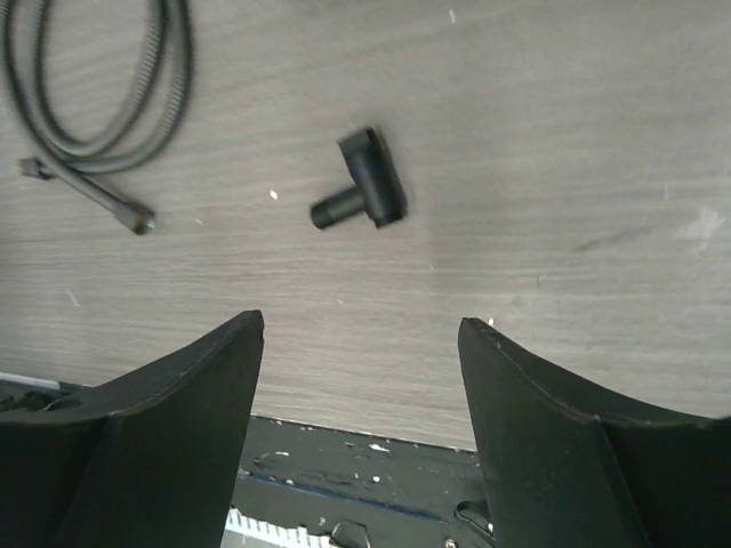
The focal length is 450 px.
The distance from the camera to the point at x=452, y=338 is 30.7 cm.
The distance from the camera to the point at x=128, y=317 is 43.2 cm.
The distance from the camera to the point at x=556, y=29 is 24.8 cm.
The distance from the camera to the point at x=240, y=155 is 34.6 cm.
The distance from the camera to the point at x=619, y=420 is 6.1 cm.
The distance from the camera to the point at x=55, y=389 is 50.4 cm.
